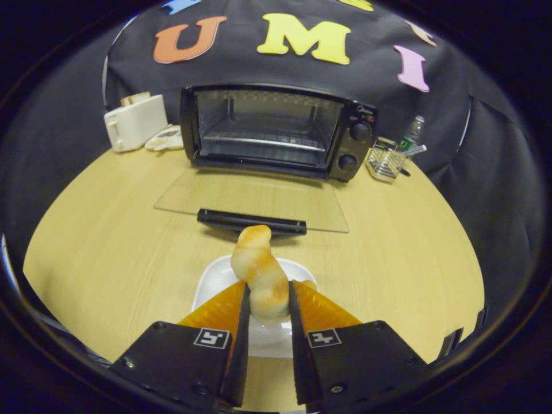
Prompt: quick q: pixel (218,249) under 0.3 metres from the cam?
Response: Yes

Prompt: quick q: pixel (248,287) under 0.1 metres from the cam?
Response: No

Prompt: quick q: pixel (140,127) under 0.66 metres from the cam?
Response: Yes

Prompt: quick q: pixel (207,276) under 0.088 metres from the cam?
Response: No

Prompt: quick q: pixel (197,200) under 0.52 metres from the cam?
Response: Yes

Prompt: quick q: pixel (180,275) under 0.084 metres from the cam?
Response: No

